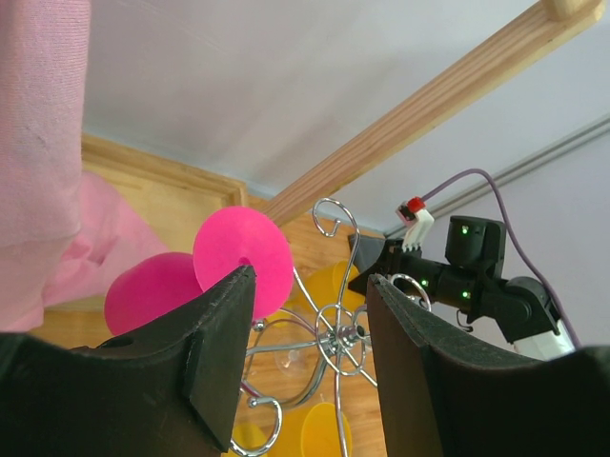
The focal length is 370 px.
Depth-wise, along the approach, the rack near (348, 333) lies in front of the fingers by 4.1 centimeters.
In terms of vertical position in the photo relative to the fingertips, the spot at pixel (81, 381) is further down.
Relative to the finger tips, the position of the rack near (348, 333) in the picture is lower.
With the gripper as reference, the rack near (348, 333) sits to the right.
